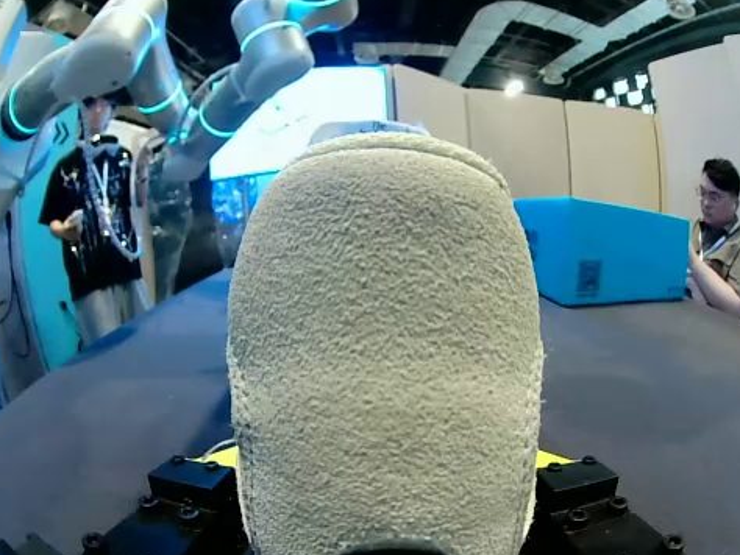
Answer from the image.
- Which of point (500, 326) and point (228, 176) is at the front, depth-wise?
(a) point (228, 176)
(b) point (500, 326)
- b
- Distance from point (330, 60) to point (448, 226)?
(a) 555.0 cm
(b) 316.7 cm
- a
- Does point (455, 314) lie farther from the camera than point (330, 60)?
(a) No
(b) Yes
- a
- Can you tell how far point (448, 226) is from the camera?
(a) 2.8 cm
(b) 6.3 cm
(c) 4.2 cm
(d) 1.9 cm
- b
- What's the camera's distance to point (295, 318)?
(a) 6.1 cm
(b) 9.2 cm
- a
- camera to point (245, 321) distance pls
(a) 21.2 cm
(b) 11.8 cm
(c) 6.5 cm
- c
